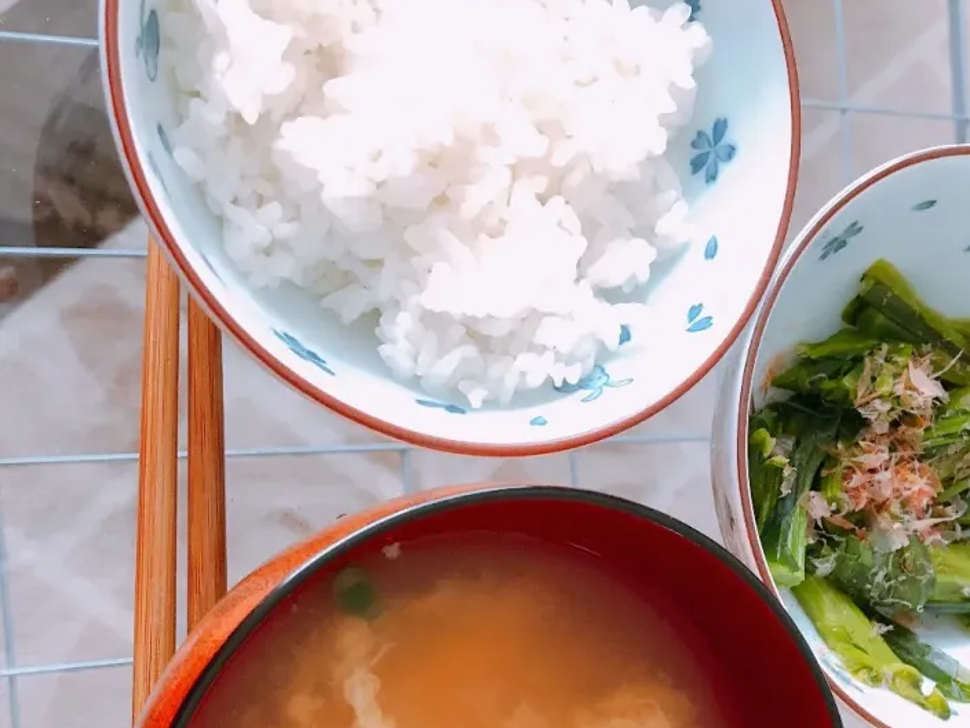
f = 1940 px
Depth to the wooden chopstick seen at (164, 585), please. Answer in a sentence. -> The depth at the wooden chopstick seen at (164, 585) is 30 cm.
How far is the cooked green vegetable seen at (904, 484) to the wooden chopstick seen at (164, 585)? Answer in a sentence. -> Between the cooked green vegetable seen at (904, 484) and the wooden chopstick seen at (164, 585), the distance is 13 cm.
